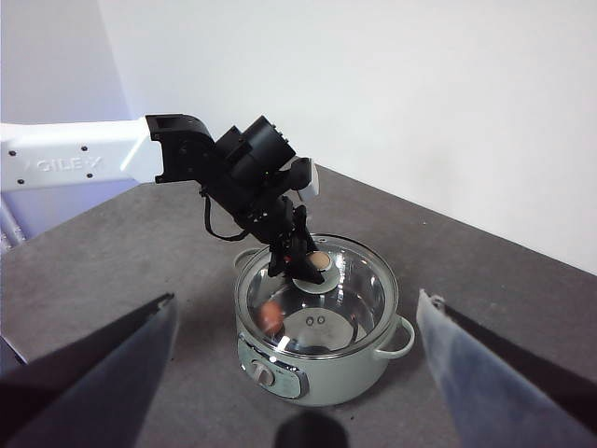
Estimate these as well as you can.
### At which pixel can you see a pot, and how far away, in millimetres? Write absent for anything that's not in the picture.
326,377, 550 millimeters

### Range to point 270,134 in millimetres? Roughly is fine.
447 millimeters

